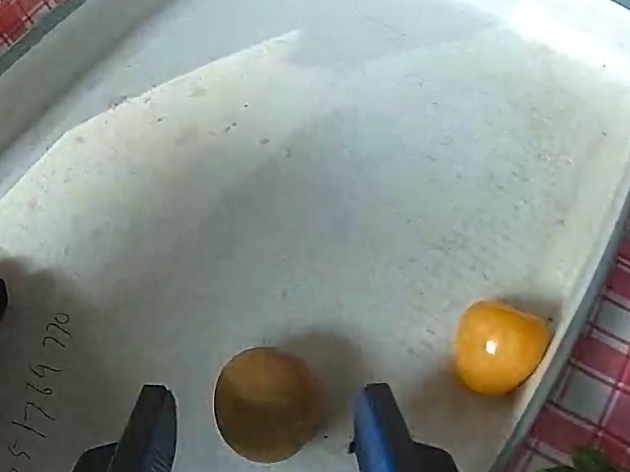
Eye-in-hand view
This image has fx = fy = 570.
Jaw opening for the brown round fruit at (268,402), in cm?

2.6 centimetres

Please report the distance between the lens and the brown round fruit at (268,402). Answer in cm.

12.6 centimetres

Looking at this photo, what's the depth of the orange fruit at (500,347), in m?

0.125 metres

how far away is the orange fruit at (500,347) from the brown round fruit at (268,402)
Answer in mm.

56 millimetres

